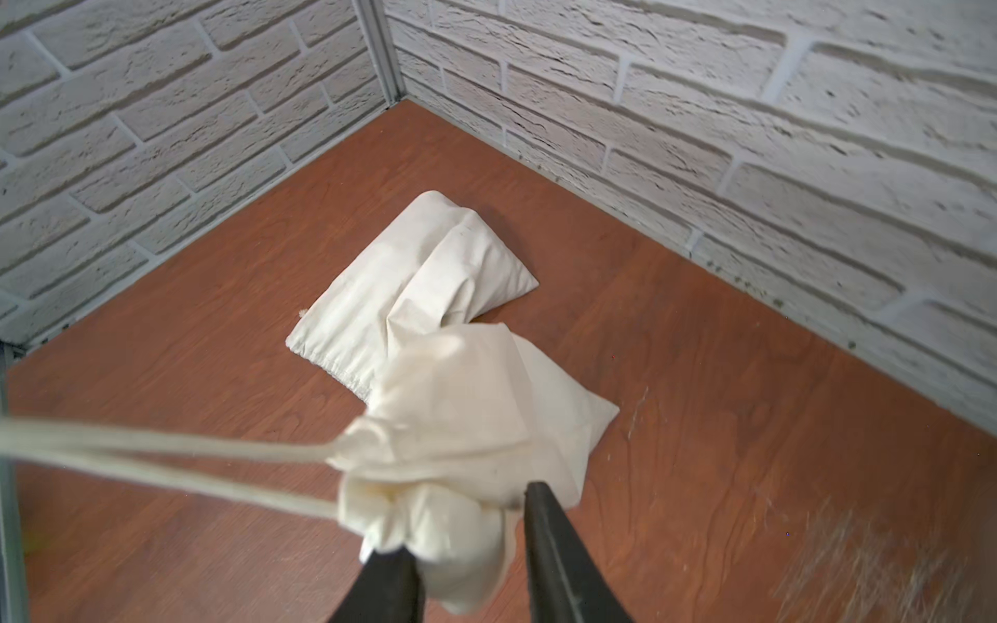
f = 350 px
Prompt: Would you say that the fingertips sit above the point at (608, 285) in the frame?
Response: No.

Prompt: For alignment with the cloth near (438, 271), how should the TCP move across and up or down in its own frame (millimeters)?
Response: The sideways and vertical offset from the gripper's axis to the cloth near (438, 271) is 47 mm left and 42 mm down.

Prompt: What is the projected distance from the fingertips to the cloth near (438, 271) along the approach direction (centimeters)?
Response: Only counting the approach direction, the cloth near (438, 271) is forward of the fingertip plane by 27.2 cm.

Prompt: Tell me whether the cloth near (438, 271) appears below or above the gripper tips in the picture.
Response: In the picture, the cloth near (438, 271) is above the gripper tips.

